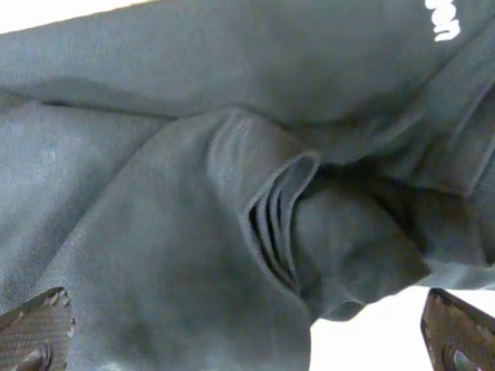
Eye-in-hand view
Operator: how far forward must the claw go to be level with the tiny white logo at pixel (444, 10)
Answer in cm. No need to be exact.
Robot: 11 cm or so.
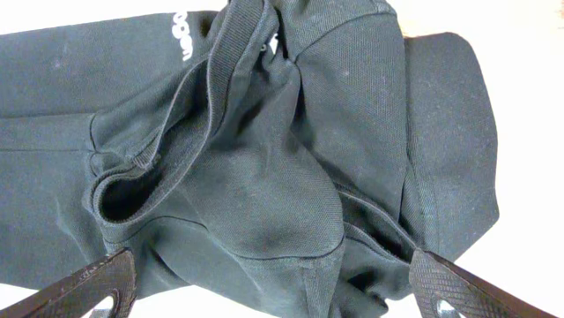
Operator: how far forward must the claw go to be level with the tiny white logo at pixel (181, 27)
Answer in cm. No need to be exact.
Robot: 13 cm or so.
